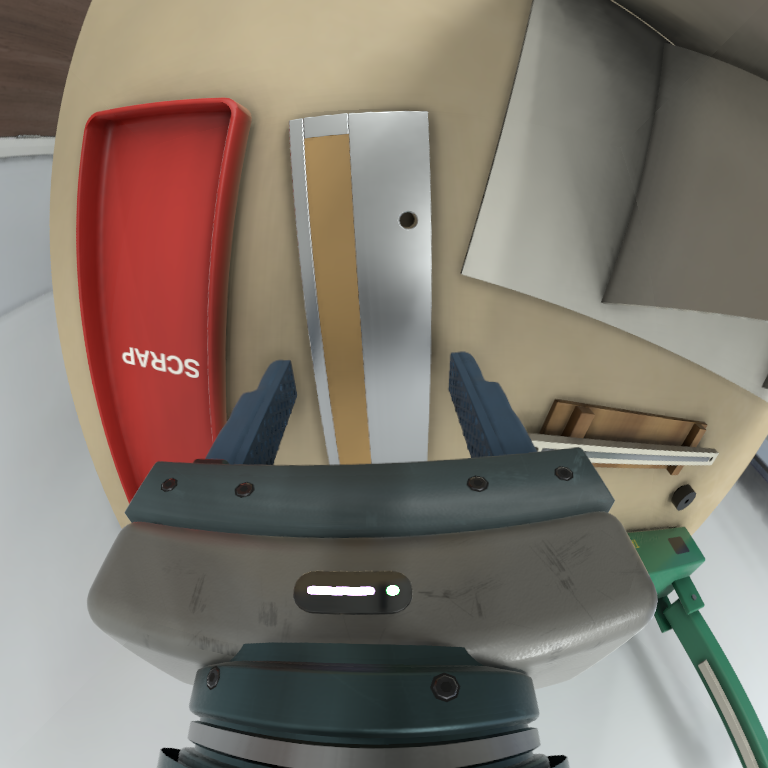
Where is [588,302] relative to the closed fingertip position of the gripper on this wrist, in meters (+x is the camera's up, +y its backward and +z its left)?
(0.040, -0.001, -0.117)

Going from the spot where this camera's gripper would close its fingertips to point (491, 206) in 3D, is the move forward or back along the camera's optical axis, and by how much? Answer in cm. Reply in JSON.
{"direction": "back", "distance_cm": 2.2}

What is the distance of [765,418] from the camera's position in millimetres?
221

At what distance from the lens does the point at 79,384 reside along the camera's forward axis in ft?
0.612

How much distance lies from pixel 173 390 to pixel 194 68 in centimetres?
18.1

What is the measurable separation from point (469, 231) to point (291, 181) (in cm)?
8.6

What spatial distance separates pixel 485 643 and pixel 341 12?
8.57 inches

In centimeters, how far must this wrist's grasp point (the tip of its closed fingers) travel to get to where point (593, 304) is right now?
12.7

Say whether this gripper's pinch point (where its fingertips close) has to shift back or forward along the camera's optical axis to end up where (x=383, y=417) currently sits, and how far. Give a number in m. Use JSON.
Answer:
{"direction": "forward", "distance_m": 0.026}

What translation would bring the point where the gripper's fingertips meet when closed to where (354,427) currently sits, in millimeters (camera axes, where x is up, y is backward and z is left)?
(-29, -28, 10)

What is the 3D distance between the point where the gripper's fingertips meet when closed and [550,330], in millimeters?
101

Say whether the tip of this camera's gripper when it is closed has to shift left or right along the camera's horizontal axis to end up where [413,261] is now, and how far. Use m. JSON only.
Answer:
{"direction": "right", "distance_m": 0.019}

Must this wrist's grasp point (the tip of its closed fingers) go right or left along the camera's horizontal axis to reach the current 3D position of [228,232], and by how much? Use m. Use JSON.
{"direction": "left", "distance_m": 0.065}

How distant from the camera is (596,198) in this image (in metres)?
0.136

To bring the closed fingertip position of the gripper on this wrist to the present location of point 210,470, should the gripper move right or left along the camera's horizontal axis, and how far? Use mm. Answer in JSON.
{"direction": "left", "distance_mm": 36}

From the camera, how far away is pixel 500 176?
0.134 meters

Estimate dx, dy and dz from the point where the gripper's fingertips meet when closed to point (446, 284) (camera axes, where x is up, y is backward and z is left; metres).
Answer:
(0.044, 0.000, -0.036)

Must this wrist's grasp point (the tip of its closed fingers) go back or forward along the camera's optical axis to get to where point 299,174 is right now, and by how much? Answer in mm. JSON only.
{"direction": "back", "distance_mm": 36}

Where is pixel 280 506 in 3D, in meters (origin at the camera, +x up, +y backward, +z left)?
(-0.025, -0.066, 0.021)

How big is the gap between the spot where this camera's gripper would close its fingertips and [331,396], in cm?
3.0
